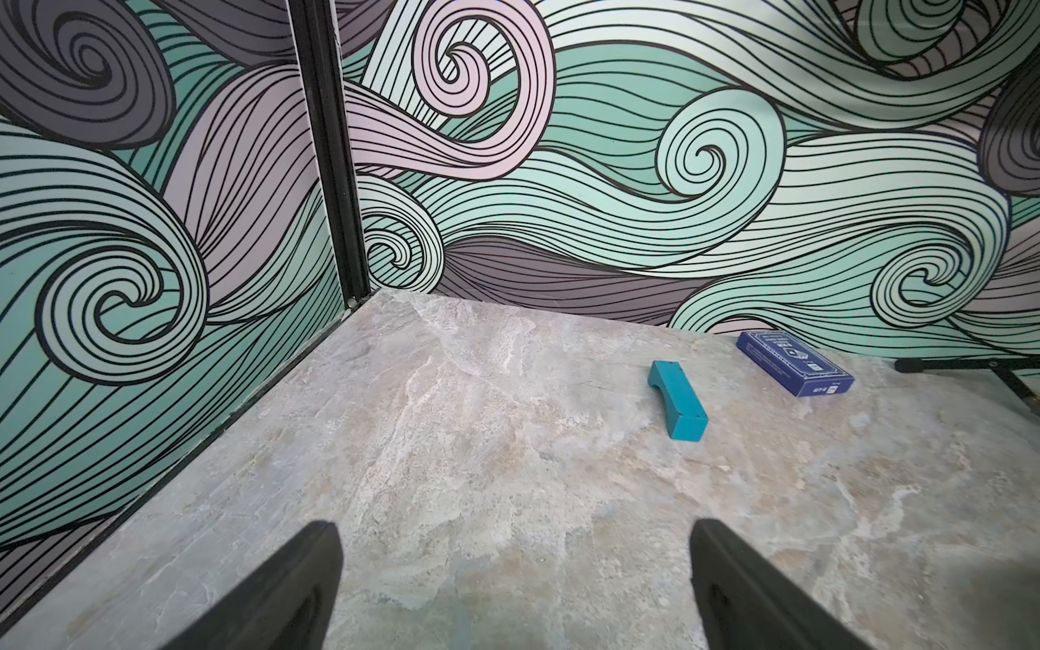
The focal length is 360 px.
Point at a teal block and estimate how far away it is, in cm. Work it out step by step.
Location: (684, 411)
Edges: (661, 360), (695, 441)
Size in the image = √((695 - 661)² + (441 - 360)²) = 88 px
True size ≈ 7.6 cm
Distance = focal length · true size / size in the image = 360 · 7.6 / 88 = 31.1 cm
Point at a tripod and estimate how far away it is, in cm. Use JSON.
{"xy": [908, 366], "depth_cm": 40.7}
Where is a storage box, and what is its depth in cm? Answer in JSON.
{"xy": [785, 357], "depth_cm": 38.4}
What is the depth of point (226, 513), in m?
0.232
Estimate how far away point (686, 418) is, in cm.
29.6
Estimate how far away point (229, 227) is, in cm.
33.1
